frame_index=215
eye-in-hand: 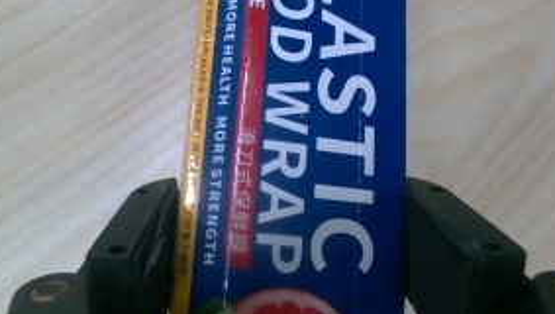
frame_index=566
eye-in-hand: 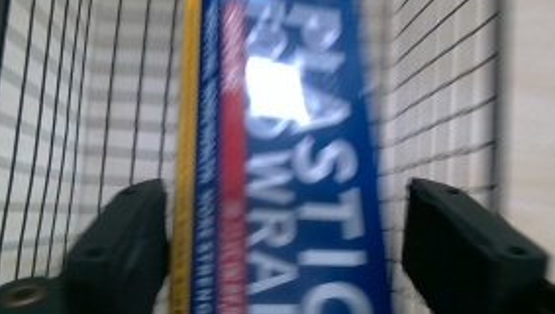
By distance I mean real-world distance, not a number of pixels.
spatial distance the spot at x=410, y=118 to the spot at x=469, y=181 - 42 millimetres
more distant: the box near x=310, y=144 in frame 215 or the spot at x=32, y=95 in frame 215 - The spot at x=32, y=95 in frame 215
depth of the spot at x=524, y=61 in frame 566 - 227 millimetres
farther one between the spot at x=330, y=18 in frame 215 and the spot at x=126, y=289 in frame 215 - The spot at x=330, y=18 in frame 215
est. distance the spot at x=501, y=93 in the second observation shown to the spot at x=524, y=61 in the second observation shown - 21 millimetres
